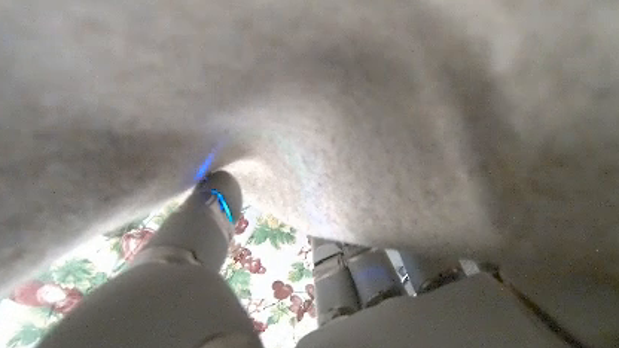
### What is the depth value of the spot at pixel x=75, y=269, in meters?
0.575

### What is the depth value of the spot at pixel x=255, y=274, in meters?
0.688

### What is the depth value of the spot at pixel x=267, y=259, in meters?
0.683

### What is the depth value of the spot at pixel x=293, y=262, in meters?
0.707

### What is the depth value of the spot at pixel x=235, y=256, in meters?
0.657

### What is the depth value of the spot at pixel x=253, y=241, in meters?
0.659

